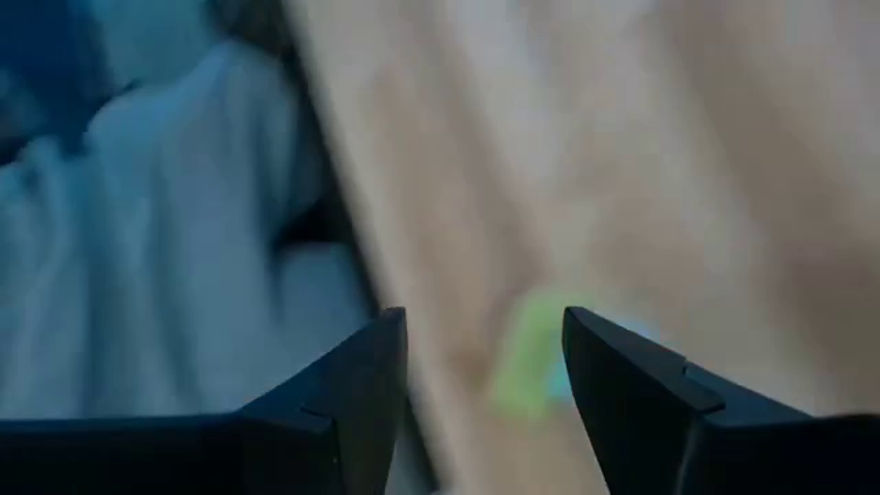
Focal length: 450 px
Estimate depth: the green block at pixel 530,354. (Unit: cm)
The green block at pixel 530,354 sits about 23.6 cm away.
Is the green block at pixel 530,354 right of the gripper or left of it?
For the green block at pixel 530,354, it's right.
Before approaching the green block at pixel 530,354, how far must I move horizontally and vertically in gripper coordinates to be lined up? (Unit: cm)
The in-plane displacement from the gripper axis to the green block at pixel 530,354 amounts to 3.2 cm right and 7.9 cm down.
